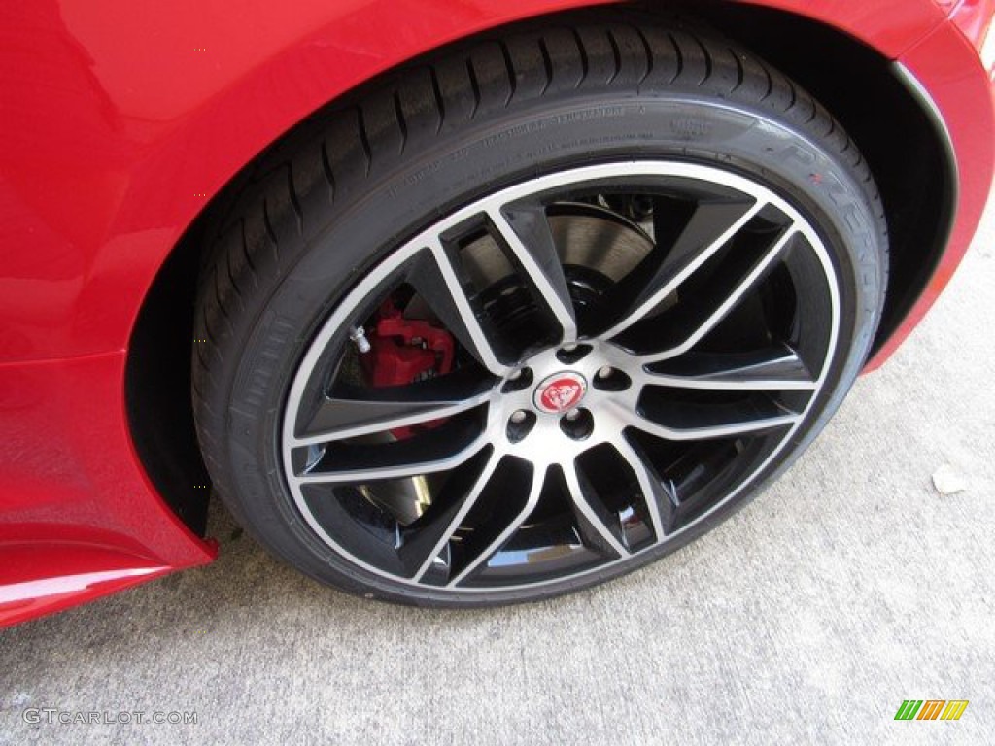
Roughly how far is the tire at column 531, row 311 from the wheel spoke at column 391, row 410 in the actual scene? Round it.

17 centimeters

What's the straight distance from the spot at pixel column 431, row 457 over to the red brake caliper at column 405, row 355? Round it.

Just about 14 centimeters.

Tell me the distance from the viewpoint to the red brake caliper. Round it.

The depth is 122 centimeters.

